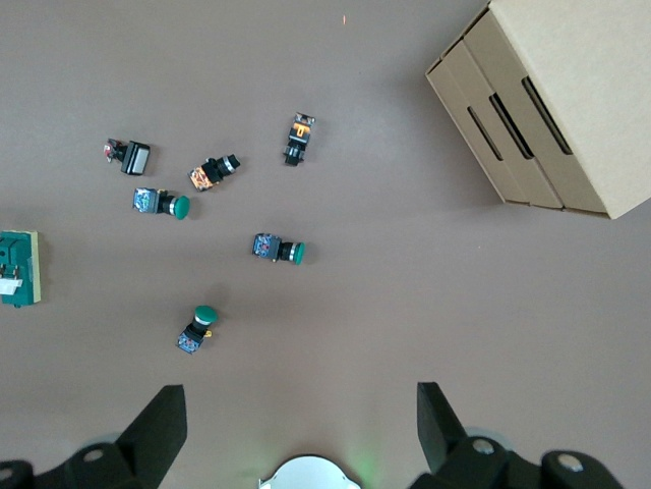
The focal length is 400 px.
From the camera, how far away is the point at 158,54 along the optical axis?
1.967 feet

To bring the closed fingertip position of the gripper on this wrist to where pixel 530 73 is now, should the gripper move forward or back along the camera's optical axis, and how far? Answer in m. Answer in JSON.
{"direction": "forward", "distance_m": 0.205}

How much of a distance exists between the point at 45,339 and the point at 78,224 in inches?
8.57

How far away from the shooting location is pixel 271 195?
636 mm

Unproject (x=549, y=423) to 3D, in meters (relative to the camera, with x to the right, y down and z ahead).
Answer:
(0.401, 0.320, 0.704)

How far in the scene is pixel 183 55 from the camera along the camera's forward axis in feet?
1.968

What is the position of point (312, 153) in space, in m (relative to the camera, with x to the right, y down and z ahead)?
(-0.024, -0.147, 0.625)

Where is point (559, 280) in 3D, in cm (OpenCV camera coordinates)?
(39.1, 5.8, 65.9)

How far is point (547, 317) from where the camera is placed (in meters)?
0.670

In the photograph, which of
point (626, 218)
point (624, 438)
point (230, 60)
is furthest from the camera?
point (624, 438)

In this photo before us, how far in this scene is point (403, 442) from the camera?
0.712 meters

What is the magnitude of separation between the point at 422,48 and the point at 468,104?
137mm

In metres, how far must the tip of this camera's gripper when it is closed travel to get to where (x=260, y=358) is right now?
0.549

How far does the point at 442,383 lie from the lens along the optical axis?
0.692 m

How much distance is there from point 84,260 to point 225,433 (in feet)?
1.279

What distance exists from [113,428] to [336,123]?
0.667 metres

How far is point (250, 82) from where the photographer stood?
0.606 m

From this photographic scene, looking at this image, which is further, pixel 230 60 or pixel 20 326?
pixel 20 326

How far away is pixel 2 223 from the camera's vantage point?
25.36 inches

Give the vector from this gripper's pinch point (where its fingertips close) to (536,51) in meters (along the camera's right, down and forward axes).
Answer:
(0.205, -0.241, 0.199)

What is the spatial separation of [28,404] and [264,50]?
74.0 centimetres

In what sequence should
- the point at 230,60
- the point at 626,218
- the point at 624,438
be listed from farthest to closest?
1. the point at 624,438
2. the point at 626,218
3. the point at 230,60

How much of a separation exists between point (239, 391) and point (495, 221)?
0.527 metres

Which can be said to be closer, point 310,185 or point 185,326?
point 310,185

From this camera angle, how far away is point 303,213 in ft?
2.104

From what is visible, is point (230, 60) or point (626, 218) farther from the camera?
point (626, 218)

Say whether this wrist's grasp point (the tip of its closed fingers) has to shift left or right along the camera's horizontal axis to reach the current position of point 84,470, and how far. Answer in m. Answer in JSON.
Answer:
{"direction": "left", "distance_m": 0.050}
